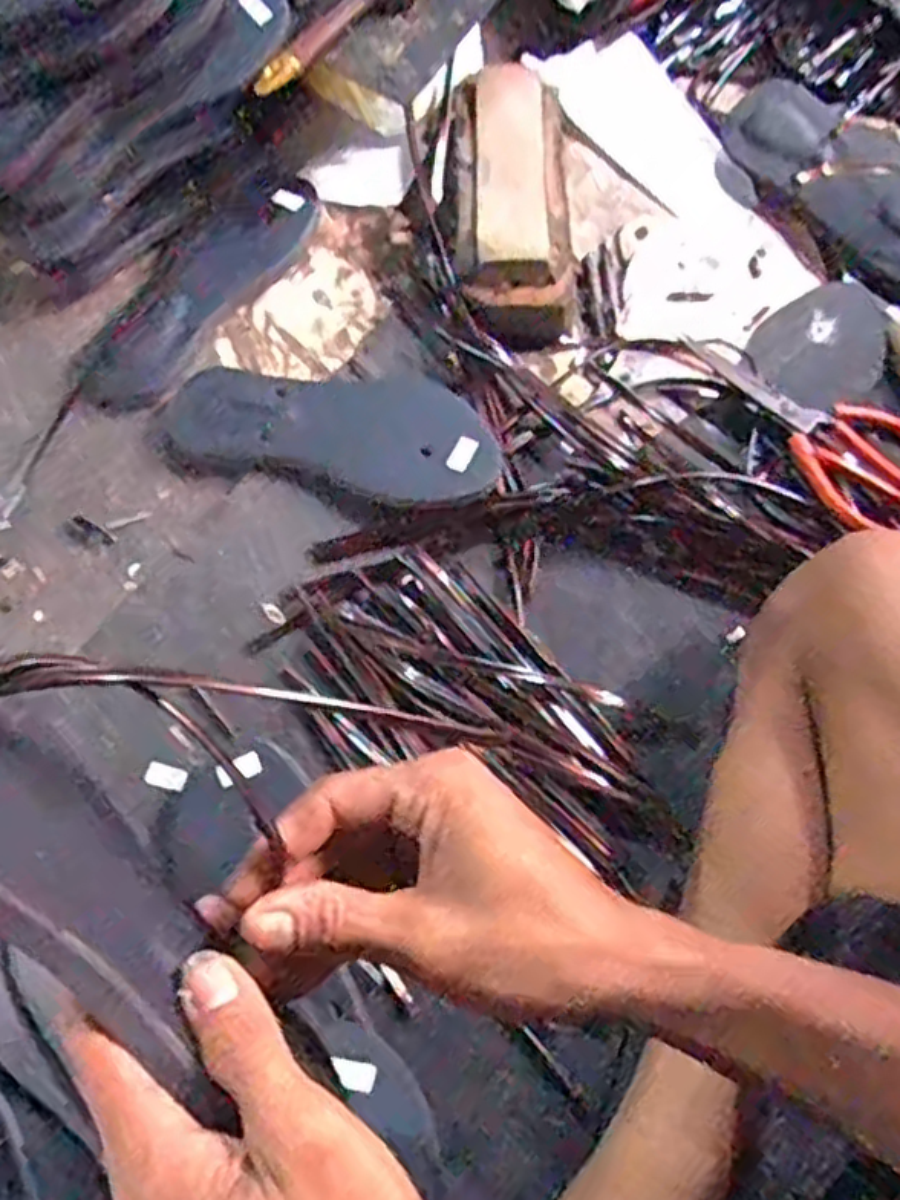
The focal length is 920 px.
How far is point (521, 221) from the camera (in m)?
0.66
